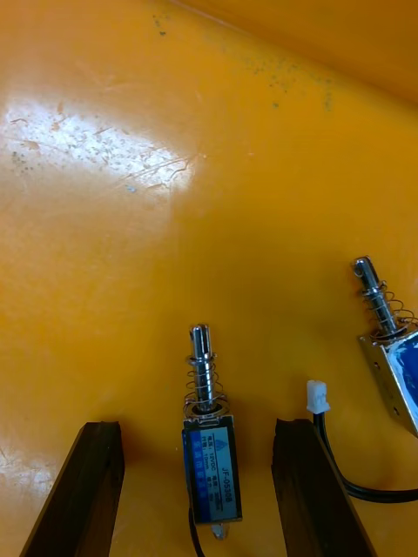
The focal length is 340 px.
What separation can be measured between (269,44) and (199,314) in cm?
8.2

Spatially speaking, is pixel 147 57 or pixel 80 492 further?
pixel 147 57

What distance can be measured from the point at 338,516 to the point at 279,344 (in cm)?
4.5

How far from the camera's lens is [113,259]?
100 millimetres

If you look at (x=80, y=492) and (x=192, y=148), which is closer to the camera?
(x=80, y=492)

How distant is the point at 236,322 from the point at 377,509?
7.7 centimetres

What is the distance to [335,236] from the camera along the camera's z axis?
103 millimetres

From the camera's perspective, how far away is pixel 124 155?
9.9 centimetres

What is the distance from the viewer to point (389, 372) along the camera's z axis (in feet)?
0.313

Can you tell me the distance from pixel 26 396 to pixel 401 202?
127mm

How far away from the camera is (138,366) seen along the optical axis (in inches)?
4.04

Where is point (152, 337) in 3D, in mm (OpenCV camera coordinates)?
(-14, 20, 102)

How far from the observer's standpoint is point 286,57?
0.325 ft

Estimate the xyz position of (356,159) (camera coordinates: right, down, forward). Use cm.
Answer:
(4.7, -3.3, 10.2)

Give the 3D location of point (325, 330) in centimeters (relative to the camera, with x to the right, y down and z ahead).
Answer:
(3.8, 1.8, 10.5)

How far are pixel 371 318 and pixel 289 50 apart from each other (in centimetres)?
8.3

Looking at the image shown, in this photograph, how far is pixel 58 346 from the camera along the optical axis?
0.332 feet

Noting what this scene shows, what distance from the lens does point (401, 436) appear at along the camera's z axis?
10.8 cm

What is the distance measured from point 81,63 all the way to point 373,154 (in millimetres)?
89

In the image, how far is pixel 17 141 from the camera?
0.319ft
